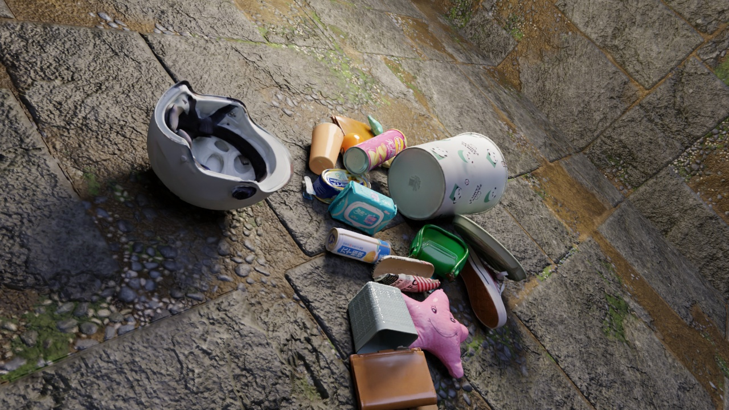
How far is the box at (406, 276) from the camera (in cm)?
111.4
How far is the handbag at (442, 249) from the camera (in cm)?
121.1
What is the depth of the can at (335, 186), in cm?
120.4
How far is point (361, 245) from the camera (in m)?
1.062
